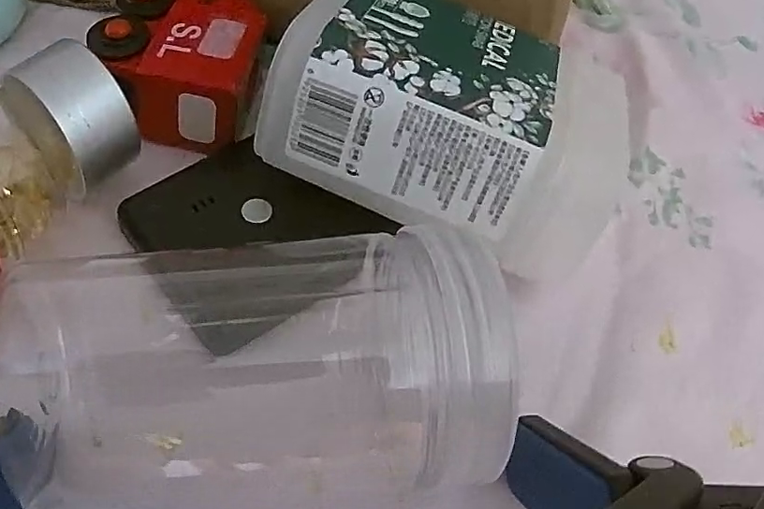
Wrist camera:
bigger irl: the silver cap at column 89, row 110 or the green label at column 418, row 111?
green label
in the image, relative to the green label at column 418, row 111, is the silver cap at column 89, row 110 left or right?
left
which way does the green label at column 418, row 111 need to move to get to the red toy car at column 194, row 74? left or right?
left
